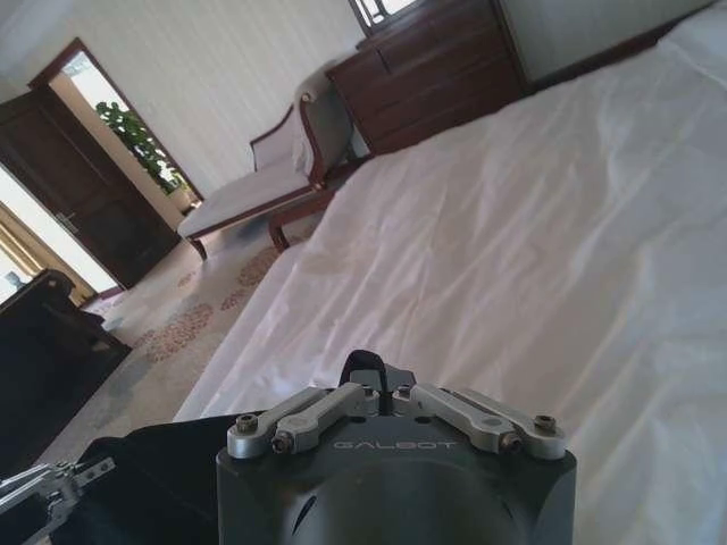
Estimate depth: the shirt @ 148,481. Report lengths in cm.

roughly 35.5 cm

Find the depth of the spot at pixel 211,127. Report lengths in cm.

roughly 408.5 cm

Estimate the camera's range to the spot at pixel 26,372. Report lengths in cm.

roughly 289.3 cm

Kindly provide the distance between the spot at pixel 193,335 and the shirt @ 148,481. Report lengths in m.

roughly 2.742 m

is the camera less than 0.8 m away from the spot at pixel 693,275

yes

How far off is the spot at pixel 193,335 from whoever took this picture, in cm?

roughly 293.0 cm

